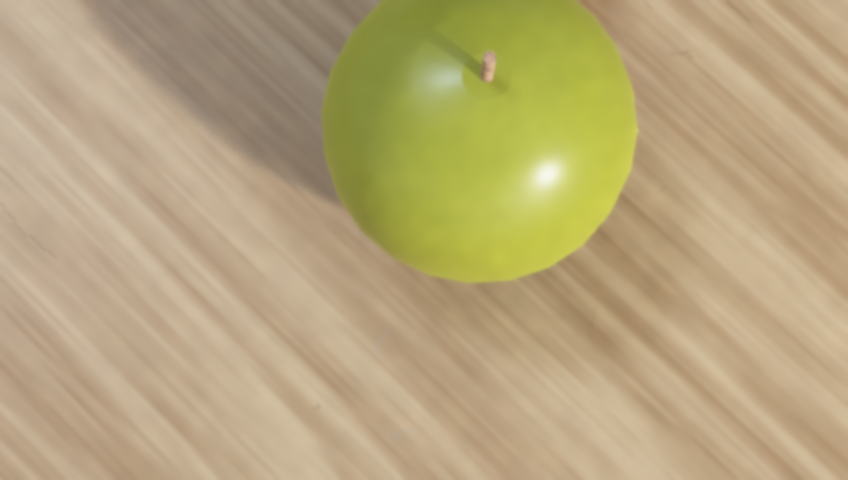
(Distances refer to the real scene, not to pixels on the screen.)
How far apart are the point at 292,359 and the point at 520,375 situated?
53mm

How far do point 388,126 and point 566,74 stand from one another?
37mm

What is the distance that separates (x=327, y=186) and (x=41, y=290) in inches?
2.80

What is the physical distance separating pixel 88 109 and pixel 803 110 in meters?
0.17

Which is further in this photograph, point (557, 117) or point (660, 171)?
point (660, 171)

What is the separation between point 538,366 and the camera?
0.32 metres

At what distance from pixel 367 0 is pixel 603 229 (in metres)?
0.08

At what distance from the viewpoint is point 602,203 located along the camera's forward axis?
0.933 feet

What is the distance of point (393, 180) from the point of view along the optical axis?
274mm

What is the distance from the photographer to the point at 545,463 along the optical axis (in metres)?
0.31

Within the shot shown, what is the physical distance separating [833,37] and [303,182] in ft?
0.44

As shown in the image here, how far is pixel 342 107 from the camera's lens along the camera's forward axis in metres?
0.28

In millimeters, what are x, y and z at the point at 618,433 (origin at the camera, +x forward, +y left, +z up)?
(315, -45, -44)

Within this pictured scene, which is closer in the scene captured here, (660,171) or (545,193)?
(545,193)

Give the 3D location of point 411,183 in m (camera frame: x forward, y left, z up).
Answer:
(0.272, 0.002, 0.011)

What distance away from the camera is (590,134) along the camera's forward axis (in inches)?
10.79

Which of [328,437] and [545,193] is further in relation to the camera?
[328,437]

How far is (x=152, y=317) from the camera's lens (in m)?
0.32

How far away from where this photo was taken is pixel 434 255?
0.28 metres

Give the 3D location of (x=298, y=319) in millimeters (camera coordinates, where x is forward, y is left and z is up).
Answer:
(321, 29, -19)

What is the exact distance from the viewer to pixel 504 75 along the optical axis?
26.9 cm
